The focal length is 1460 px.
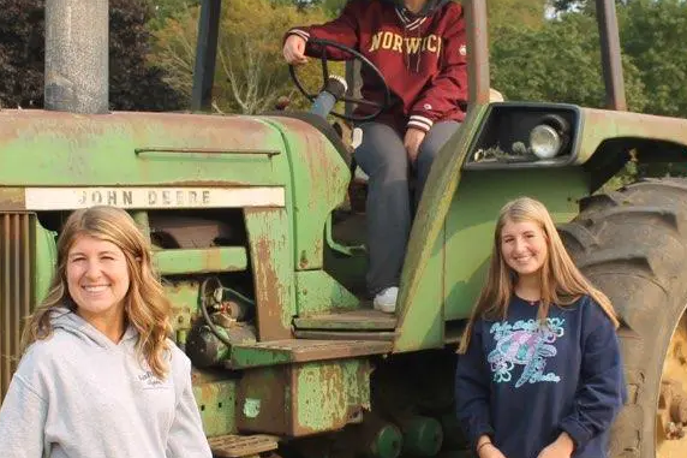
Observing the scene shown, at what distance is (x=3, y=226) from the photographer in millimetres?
3941

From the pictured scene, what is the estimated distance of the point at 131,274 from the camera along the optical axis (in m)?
3.05

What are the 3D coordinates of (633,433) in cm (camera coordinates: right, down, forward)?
(88, 62, 441)

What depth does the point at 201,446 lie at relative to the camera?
10.3 feet

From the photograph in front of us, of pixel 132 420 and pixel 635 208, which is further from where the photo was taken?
pixel 635 208

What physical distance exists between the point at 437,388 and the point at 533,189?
0.78 meters

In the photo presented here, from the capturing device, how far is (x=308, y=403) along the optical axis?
4.44m

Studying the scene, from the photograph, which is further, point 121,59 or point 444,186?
point 121,59

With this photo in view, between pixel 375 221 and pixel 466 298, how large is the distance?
1.34 ft

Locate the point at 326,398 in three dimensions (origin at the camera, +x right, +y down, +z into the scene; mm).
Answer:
(-54, 523, 4506)

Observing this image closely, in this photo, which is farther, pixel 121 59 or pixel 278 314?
pixel 121 59

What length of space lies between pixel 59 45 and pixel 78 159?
386 millimetres

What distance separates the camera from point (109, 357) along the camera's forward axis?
2994mm

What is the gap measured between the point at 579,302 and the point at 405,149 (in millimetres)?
959

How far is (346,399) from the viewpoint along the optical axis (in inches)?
181

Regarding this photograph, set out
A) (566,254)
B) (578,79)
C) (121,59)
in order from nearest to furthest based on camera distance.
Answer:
(566,254) < (121,59) < (578,79)

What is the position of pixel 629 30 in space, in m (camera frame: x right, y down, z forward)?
(8.00, -5.53, 40.86)

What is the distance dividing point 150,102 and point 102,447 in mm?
18801

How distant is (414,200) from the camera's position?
4.83 metres

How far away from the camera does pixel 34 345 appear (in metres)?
2.99

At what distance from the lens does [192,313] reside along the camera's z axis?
175 inches

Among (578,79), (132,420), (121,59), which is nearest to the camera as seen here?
(132,420)

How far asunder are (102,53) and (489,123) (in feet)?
4.19
